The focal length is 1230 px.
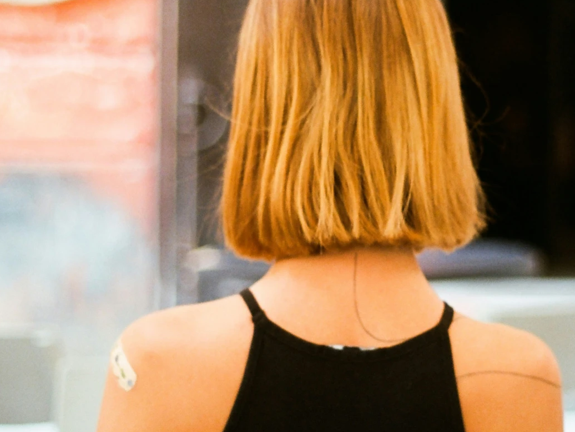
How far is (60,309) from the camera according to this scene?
4383 millimetres

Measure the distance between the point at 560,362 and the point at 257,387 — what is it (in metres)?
1.33

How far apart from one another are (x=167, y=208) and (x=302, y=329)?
3120 millimetres

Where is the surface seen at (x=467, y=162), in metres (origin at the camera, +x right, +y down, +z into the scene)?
(0.19, -0.06, 1.32)

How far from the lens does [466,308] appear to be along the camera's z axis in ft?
13.5

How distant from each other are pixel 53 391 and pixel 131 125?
211 cm

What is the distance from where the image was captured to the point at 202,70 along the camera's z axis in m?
4.25

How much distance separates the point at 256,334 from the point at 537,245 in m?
6.23

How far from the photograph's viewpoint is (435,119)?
4.18 ft

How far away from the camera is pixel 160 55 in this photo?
428 cm

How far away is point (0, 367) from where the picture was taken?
2.30 meters

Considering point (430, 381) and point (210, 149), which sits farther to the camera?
point (210, 149)

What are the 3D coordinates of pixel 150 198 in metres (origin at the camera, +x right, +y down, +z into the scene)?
(-0.48, -0.06, 4.36)

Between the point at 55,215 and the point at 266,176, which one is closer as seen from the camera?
the point at 266,176

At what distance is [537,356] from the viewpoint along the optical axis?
4.14ft

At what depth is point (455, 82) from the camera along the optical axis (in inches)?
51.0

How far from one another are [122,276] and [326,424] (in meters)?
3.25

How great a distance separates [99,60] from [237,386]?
3.26 m

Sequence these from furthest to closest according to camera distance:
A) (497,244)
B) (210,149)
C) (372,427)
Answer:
1. (497,244)
2. (210,149)
3. (372,427)

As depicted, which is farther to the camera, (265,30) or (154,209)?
(154,209)

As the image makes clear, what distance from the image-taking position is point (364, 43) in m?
1.25

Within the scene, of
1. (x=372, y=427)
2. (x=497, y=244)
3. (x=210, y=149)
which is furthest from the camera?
(x=497, y=244)

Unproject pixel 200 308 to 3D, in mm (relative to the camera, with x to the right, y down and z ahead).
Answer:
(-86, 92, 1253)
